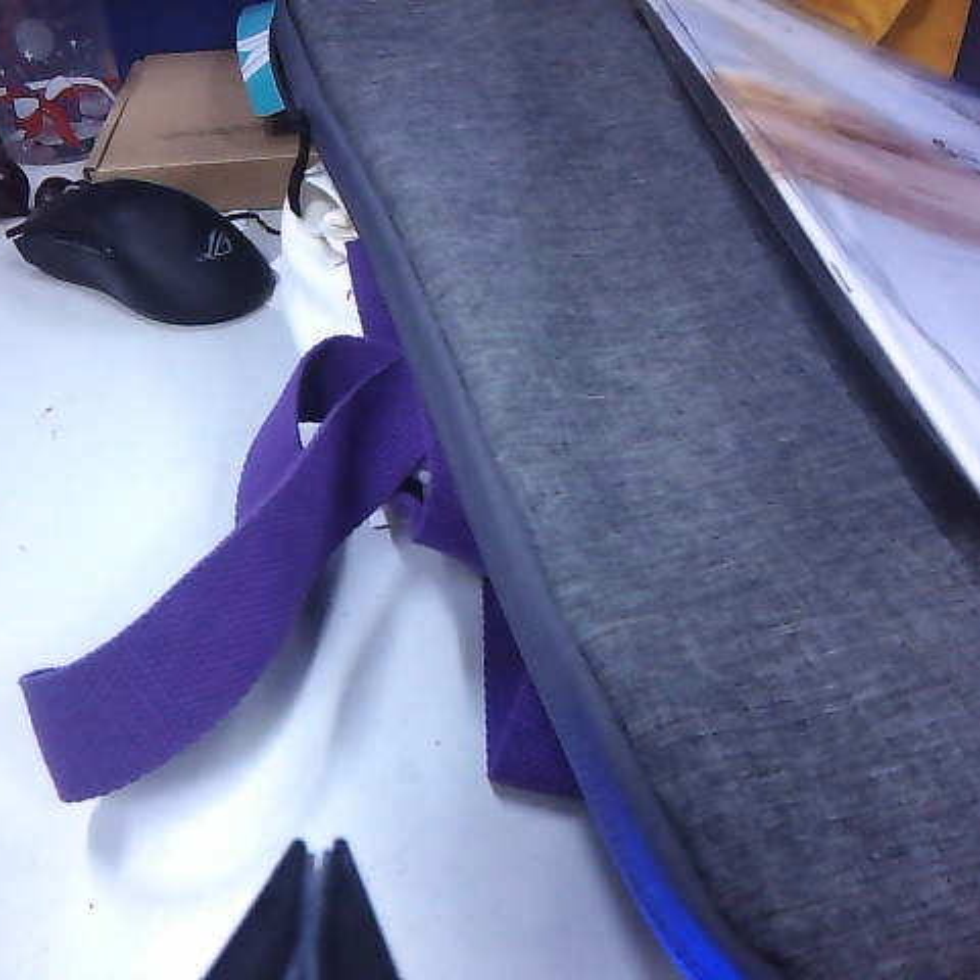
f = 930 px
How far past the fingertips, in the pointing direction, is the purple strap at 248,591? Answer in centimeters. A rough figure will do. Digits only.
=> 12
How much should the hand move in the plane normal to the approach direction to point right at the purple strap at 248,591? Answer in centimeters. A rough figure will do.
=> left: 3 / down: 6
